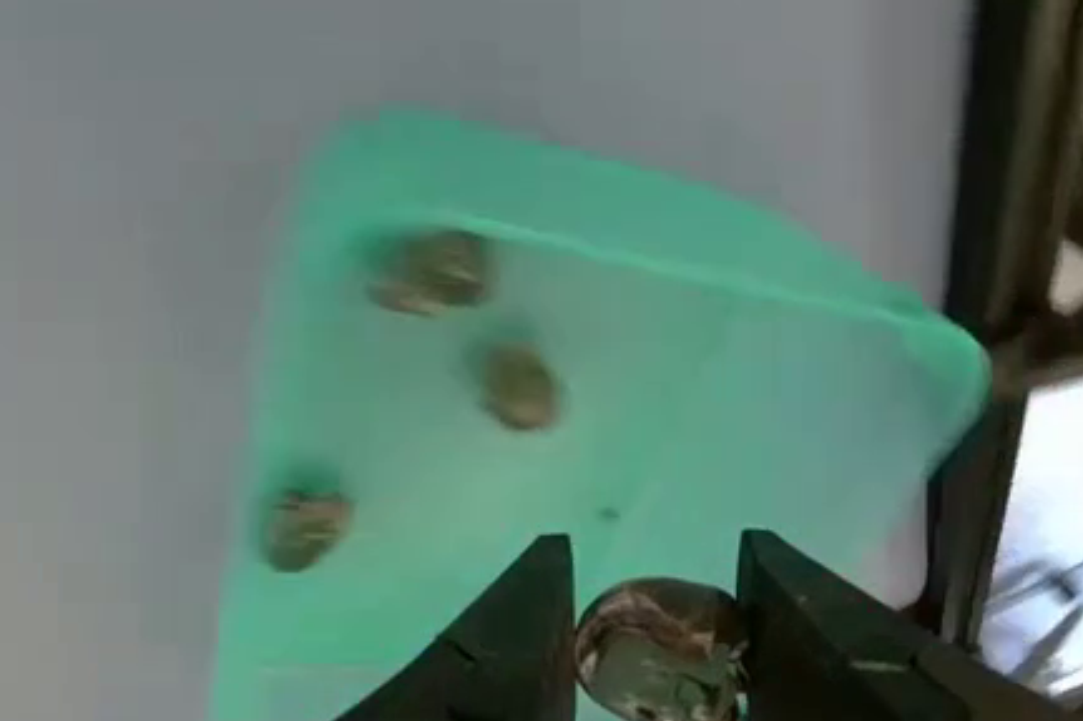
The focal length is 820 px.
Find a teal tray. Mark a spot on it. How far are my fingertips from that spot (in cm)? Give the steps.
Where the fingertips would meet: at (656, 587), depth ≈ 10.9 cm
Teal tray: at (772, 385), depth ≈ 21.2 cm
Forward = object depth − fingertip depth = 21.2 − 10.9 = 10.3 cm
Right of the fingertips ≈ 4.0 cm
Down from the fingertips ≈ -3.5 cm
Total distance = √(forward² + right² + down²) = √(10.3² + 4.0² + (-3.5)²) = 11.6 cm
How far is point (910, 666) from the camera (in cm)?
7.0
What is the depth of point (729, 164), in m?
0.184
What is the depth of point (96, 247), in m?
0.154
